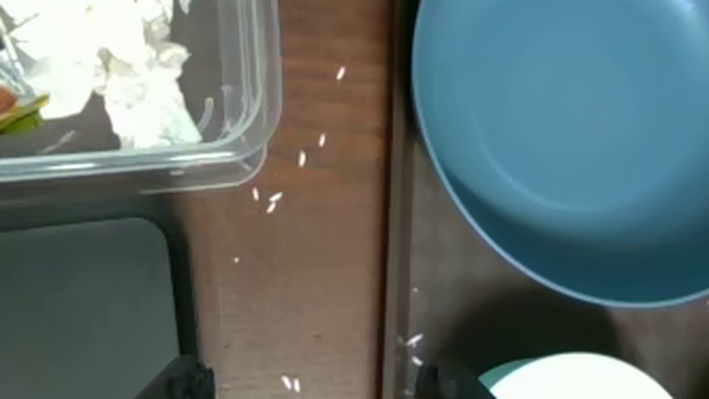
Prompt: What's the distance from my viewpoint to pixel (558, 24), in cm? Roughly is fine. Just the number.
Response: 35

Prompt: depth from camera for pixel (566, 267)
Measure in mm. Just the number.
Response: 325

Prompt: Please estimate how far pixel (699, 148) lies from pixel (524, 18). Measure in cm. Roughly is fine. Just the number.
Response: 11

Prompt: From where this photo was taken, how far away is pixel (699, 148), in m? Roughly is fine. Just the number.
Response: 0.36

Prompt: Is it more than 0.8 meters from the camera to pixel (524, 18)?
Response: no

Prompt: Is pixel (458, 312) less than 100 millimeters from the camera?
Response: no

